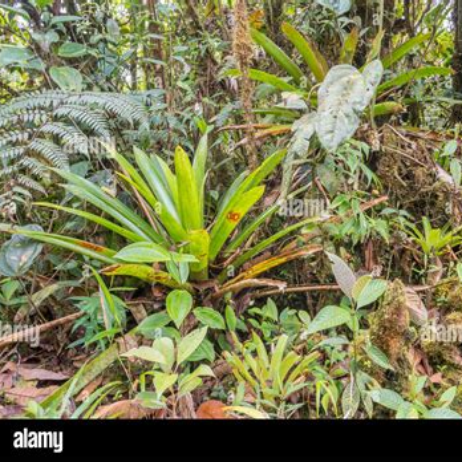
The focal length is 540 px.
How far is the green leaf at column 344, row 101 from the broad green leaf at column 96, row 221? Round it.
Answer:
78 centimeters
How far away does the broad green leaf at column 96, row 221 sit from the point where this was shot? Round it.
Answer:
153 centimeters
